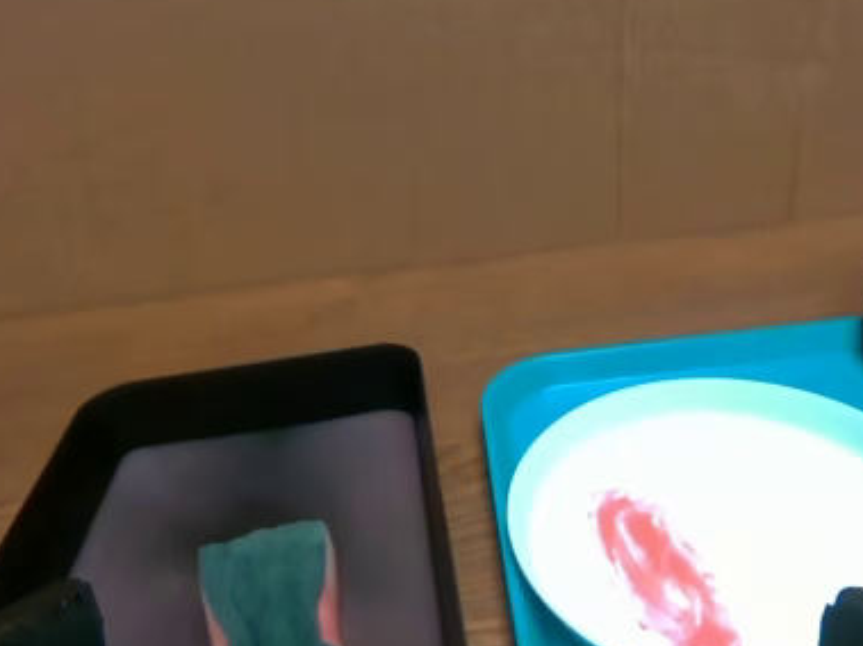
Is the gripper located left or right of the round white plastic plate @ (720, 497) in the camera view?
Left
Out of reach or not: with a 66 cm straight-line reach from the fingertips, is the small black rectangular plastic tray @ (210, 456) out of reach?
No
